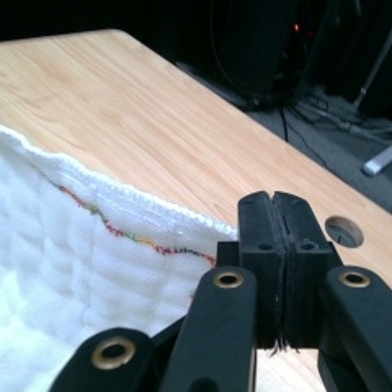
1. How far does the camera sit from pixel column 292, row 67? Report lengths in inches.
Approximately 70.8 in
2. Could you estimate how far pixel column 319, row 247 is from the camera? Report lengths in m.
Approximately 0.076 m
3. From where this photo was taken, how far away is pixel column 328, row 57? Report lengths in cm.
Approximately 203.7 cm
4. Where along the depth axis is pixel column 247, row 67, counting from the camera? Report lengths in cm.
Approximately 174.3 cm
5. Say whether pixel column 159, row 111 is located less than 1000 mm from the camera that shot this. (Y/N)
Y
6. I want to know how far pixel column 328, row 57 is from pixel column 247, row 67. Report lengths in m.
Approximately 0.643 m
